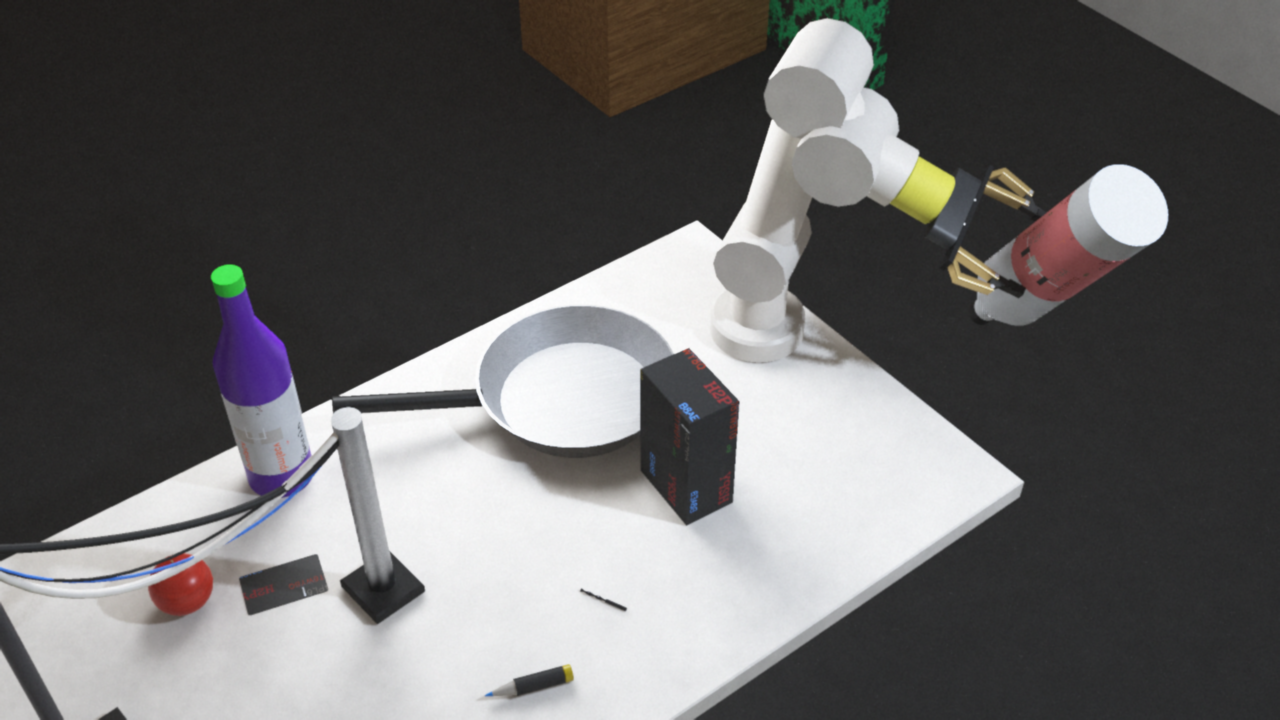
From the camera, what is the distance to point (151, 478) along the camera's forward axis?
271.3cm

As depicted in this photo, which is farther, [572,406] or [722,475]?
[572,406]

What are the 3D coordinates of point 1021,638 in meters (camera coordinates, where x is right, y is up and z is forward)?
(0.663, -0.484, 2.445)

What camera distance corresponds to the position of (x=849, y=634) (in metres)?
2.45

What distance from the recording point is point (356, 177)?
133.60 inches

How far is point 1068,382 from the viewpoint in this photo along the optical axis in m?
2.89

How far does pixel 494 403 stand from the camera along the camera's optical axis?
5.478 ft

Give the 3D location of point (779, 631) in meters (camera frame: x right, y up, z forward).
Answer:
(0.145, -0.282, 1.460)

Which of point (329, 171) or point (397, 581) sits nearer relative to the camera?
point (397, 581)

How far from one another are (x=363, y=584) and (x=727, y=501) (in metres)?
0.41

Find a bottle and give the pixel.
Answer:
(1074, 245)

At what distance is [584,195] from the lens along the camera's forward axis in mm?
3340

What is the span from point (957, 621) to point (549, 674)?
1257 millimetres

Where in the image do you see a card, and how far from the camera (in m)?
(283, 584), 1.504 m

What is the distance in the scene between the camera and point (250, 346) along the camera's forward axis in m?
1.45

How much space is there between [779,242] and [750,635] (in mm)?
460

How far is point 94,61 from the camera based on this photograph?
3.76 meters

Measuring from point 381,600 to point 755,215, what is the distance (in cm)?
59.8

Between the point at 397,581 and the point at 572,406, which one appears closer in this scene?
the point at 397,581
